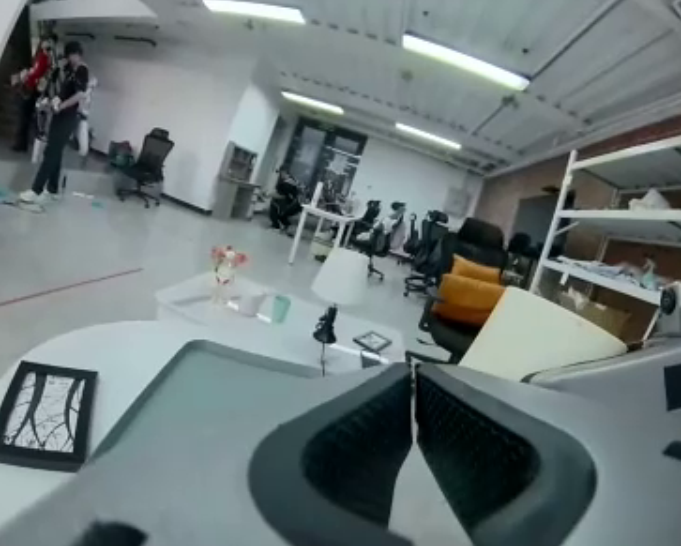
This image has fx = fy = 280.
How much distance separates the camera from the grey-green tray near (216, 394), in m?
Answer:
0.408 m
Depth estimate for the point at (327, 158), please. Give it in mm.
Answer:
4888 mm
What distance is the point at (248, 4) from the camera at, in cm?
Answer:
201.9 cm
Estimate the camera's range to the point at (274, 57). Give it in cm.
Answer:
396.2 cm
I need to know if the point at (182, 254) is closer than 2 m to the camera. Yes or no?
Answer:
No
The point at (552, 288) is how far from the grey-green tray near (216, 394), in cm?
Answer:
273.4 cm
